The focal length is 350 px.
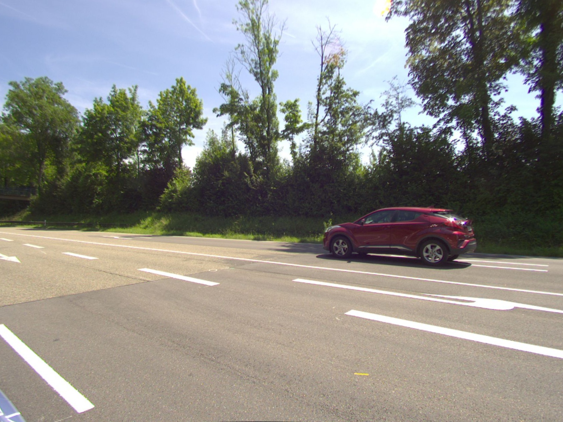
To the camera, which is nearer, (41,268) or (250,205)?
(41,268)

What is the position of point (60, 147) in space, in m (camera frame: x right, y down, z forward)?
(-32.57, -9.13, 50.02)

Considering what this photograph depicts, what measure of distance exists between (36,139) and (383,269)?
54222 millimetres

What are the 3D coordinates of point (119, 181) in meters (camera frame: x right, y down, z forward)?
(-17.85, -3.09, 37.73)

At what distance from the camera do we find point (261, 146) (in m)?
27.6

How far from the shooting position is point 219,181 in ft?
94.6

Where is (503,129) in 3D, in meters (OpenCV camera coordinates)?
(11.25, -4.06, 18.53)

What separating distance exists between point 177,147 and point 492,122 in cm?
2746

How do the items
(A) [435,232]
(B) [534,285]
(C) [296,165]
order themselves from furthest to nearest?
(C) [296,165] → (A) [435,232] → (B) [534,285]

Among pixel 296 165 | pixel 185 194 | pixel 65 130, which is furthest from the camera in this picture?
pixel 65 130

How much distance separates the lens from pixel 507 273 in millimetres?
8249

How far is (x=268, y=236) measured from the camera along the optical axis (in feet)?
66.4

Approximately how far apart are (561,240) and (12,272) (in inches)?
744

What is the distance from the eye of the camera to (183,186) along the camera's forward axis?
32918 millimetres

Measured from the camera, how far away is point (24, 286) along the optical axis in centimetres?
689

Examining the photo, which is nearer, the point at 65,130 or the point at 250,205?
the point at 250,205

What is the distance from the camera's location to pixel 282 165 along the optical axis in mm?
27823

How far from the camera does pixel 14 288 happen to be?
6.74 meters

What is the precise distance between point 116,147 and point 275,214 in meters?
21.5

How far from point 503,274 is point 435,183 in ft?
37.8

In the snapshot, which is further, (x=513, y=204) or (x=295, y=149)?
(x=295, y=149)

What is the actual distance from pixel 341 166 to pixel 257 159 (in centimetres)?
791

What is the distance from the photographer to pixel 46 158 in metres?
49.9
